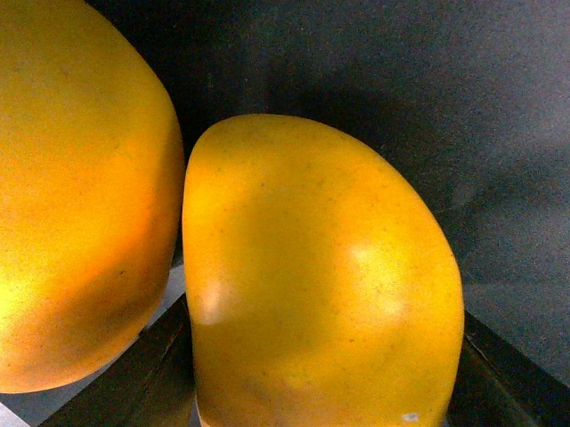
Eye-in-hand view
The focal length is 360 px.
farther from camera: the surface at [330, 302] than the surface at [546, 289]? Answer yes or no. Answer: no
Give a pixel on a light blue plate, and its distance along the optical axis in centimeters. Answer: not in this picture
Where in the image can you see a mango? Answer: [320, 277]
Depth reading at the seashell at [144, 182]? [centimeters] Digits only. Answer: no seashell visible
